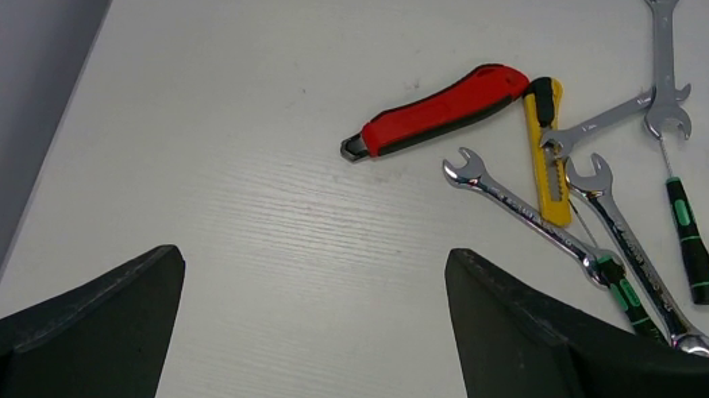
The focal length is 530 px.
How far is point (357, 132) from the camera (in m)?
0.43
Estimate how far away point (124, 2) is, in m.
0.48
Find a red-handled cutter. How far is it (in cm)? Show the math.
Position in the image: (489, 88)
Edges: (344, 157), (521, 73)
Apparent size = sqrt((521 - 344)^2 + (157 - 73)^2) = 196 px
Actual size: about 15.8 cm
Distance from the camera = focal length * actual size / apparent size = 530 * 15.8 / 196 = 42.7 cm
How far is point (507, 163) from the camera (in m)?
0.42
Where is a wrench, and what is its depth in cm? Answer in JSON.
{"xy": [663, 115], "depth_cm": 42.0}
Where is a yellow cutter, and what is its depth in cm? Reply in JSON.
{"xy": [543, 96], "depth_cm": 42.5}
